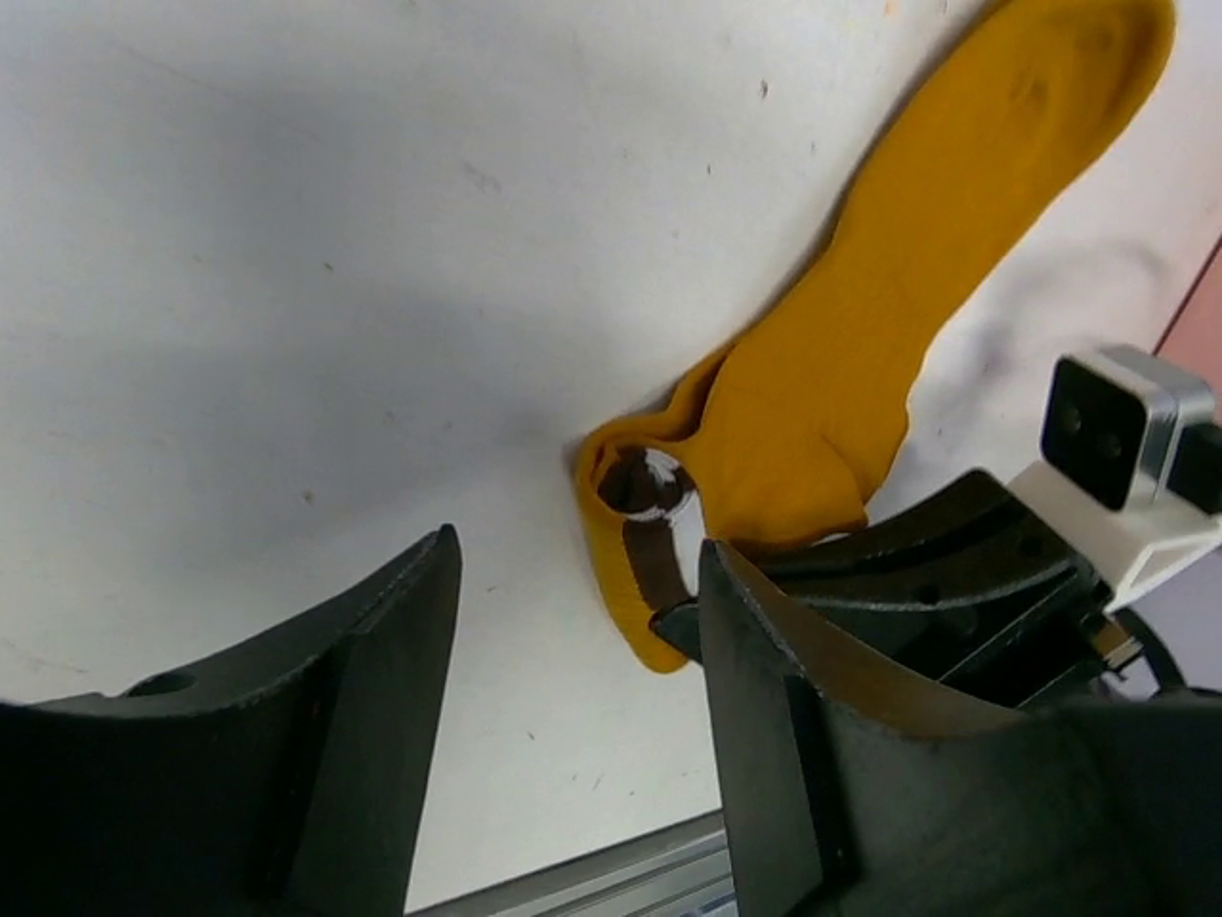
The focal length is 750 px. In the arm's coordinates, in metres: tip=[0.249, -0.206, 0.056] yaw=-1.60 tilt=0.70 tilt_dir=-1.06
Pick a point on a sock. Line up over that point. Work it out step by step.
Sock: pixel (774, 440)
Where the gripper would land: (469, 449)
Error right in the image ≈ 0.097 m
Error up in the image ≈ -0.022 m
Image right, in the arm's axes = (cos(yaw), sin(yaw)) = (cos(-1.60), sin(-1.60)) = (-0.029, -1.000)
Image up, in the arm's axes = (-sin(yaw), cos(yaw)) = (1.000, -0.029)
Move = error right × image right + error up × image up = 0.097 × (-0.029, -1.000) + (-0.022) × (1.000, -0.029) = (-0.025, -0.096) m
New position = tip + move = (0.249, -0.206) + (-0.025, -0.096) = (0.224, -0.302) m
Distance to move = √((-0.025)² + (-0.096)²) = 0.099 m
Lined up to begin with (within 0.02 m)? 0.099 ≥ 0.02, so no
